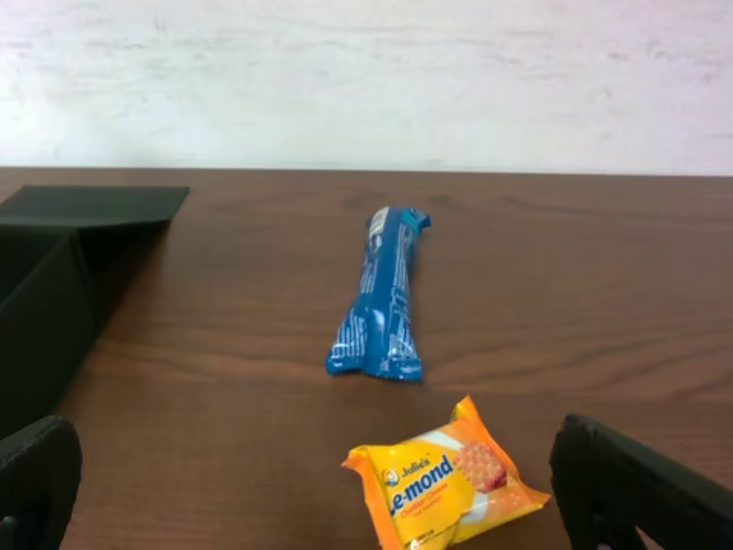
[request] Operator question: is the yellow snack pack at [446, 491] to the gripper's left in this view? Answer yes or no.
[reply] no
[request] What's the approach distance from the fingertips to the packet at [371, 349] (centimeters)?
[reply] ~19.2 cm
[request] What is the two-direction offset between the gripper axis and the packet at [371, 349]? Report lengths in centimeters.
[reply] right: 3.8 cm, then down: 10.1 cm
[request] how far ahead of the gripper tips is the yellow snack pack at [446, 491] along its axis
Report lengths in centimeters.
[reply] ~9.6 cm
